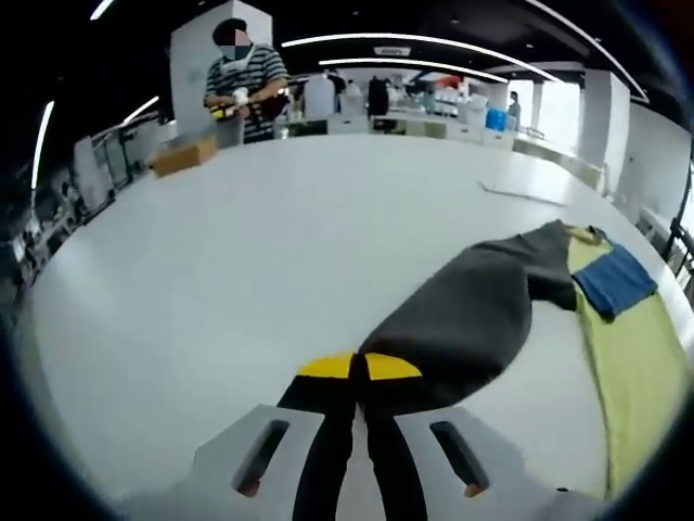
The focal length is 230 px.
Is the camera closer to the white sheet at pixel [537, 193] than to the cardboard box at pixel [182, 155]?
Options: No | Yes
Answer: Yes
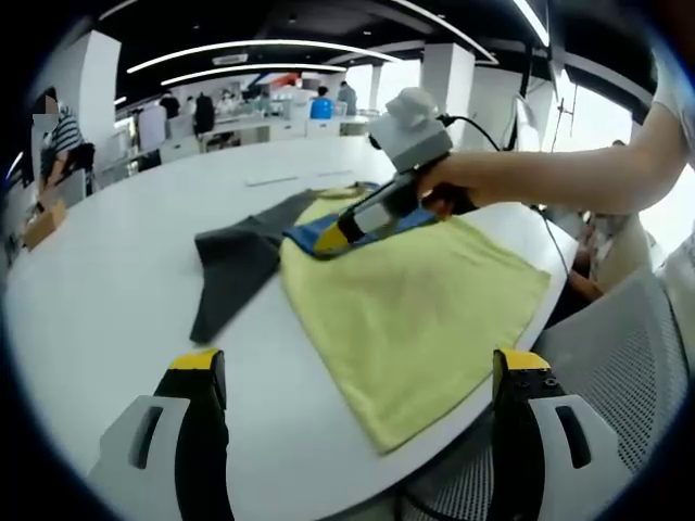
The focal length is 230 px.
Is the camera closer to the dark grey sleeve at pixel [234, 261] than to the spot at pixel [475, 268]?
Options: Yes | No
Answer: Yes
